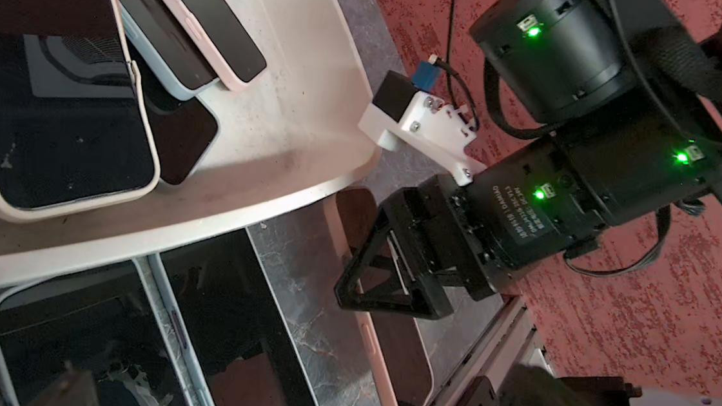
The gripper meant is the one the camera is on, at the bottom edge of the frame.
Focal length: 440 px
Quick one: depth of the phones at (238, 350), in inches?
approximately 10.5in
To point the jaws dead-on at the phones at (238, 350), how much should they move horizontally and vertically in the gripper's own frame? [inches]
left: 1.5in; down: 5.4in
